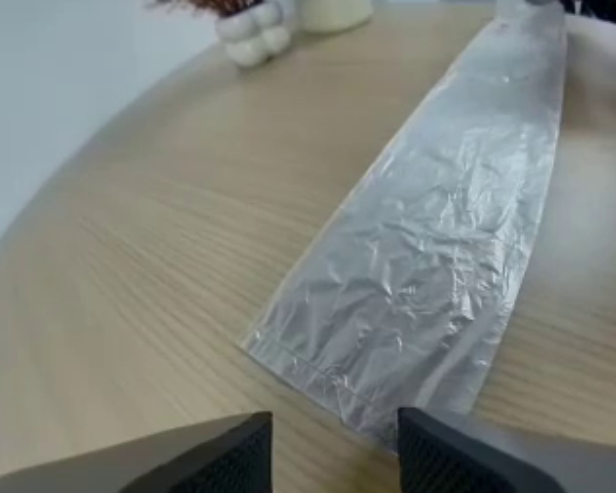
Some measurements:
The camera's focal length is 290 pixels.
### Camera distance of pixel 213,209, in centimeters? Digits only.
21.5

### I want to know how far pixel 322,39 is from the camera. (Unit: centimeters) Digits only.
40.5

### Compare the depth of pixel 234,345 and pixel 318,201; which is closer to the camera?
pixel 234,345

### For this image, determine the depth of pixel 591,158. (Unit: centimeters) Digits only.
14.1

### Tell me the distance from the viewpoint to pixel 285,384. (Unit: centimeters) Digits only.
12.1

### Let me know the depth of pixel 172,400. (Unit: centimeters) Digits only.
13.1

### Please determine how far apart pixel 318,201 and pixel 234,345 are. (Unit: centimeters) Digits only.
10.1

